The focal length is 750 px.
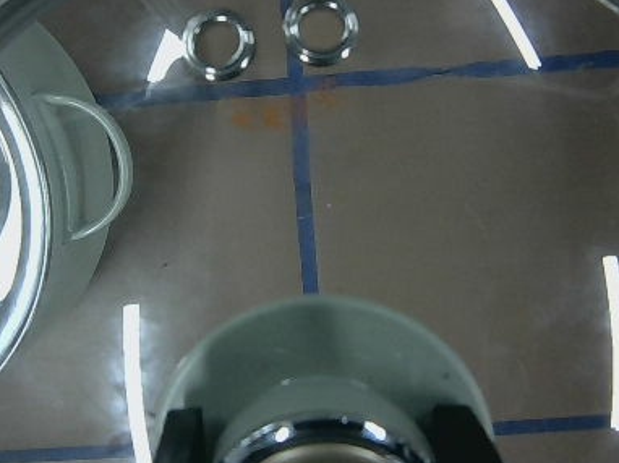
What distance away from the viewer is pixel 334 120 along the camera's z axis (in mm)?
470

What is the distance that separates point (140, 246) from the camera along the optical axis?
1.594 feet

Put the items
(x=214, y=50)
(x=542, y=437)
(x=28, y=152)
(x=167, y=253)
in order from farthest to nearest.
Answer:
(x=542, y=437), (x=167, y=253), (x=214, y=50), (x=28, y=152)

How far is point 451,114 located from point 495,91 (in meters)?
0.03

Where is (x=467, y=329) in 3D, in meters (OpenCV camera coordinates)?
(0.103, 0.064, 0.507)

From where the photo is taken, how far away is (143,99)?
46.2 centimetres

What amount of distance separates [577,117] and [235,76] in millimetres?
213

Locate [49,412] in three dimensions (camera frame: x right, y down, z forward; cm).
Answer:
(-17.7, 12.3, 51.2)

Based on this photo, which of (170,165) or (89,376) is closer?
(170,165)

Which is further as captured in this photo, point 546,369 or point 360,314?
point 546,369

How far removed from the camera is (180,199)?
479 mm

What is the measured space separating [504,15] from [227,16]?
0.553ft

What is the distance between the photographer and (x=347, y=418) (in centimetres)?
12.5

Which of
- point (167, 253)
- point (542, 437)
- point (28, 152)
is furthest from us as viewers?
point (542, 437)

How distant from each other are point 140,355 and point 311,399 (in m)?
0.40

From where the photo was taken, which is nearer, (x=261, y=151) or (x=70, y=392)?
(x=261, y=151)

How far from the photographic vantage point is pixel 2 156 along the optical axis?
0.43 m

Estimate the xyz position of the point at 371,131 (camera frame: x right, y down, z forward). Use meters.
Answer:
(0.039, -0.063, 0.473)

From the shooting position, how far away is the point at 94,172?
39.1cm

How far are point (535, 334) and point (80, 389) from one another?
11.99 inches

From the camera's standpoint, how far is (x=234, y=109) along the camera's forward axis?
0.47 metres

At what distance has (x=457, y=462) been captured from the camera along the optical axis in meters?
0.12

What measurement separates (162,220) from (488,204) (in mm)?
208
